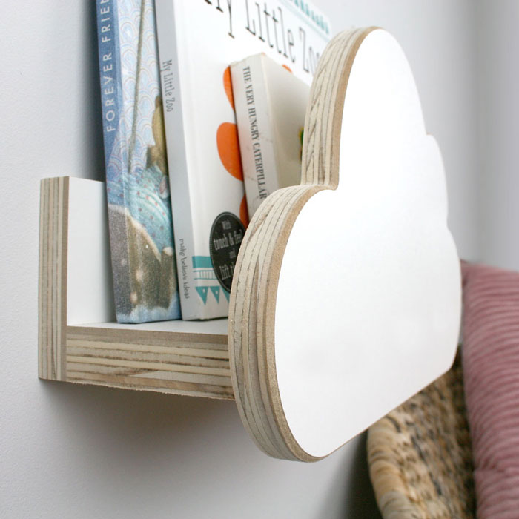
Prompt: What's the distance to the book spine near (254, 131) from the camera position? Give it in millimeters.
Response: 381 mm.

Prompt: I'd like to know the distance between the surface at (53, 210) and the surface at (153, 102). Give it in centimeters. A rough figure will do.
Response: 6 cm.

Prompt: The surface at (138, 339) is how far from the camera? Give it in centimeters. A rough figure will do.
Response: 31 cm.

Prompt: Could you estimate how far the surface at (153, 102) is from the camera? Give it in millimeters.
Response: 346 mm.

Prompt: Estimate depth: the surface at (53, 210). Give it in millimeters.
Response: 333 mm.

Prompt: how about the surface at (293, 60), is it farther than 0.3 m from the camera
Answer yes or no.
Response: Yes.

